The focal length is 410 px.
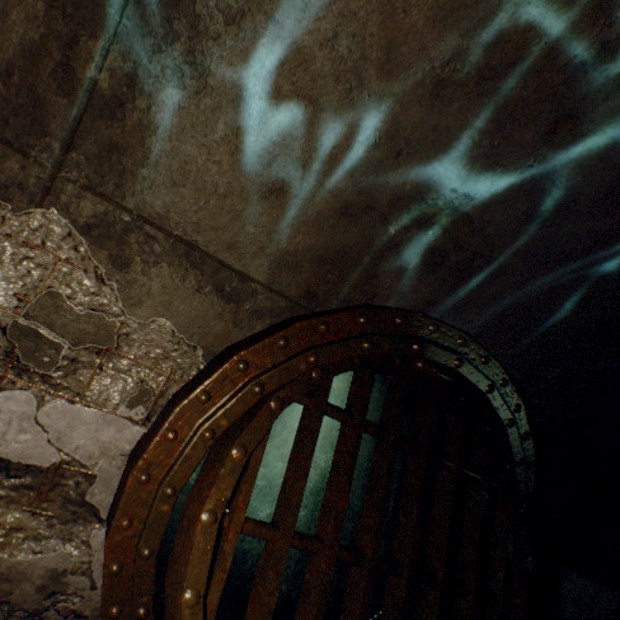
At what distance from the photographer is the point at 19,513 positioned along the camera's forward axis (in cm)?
204

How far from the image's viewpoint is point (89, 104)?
1.73 metres

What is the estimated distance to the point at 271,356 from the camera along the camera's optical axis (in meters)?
2.23

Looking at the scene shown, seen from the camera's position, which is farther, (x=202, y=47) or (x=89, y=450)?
(x=89, y=450)

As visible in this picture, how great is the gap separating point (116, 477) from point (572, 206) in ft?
9.40

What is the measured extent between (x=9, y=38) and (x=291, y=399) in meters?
2.04

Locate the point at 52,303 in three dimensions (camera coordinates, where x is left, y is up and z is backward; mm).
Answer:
(1297, 35, -1934)

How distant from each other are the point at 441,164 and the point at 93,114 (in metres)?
1.65

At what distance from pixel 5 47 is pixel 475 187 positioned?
87.0 inches

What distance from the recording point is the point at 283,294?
2.35 metres

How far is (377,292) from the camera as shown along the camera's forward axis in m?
2.50

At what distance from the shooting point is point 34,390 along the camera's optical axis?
197 cm

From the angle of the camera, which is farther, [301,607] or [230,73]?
[301,607]

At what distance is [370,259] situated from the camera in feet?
7.80

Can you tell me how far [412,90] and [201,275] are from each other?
1.33m

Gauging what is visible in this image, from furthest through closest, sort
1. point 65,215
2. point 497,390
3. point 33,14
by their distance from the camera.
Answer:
1. point 497,390
2. point 65,215
3. point 33,14

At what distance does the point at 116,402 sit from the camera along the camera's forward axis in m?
2.15

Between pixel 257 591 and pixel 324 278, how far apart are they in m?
1.68

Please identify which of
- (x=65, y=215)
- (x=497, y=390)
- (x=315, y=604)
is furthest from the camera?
(x=497, y=390)

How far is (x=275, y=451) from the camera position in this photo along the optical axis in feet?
20.0

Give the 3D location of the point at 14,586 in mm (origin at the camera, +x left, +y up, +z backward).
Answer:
(1631, -1525, -2081)

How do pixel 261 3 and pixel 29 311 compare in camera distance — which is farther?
pixel 29 311

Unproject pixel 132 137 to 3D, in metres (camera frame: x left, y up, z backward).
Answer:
(0.83, 0.80, -1.82)
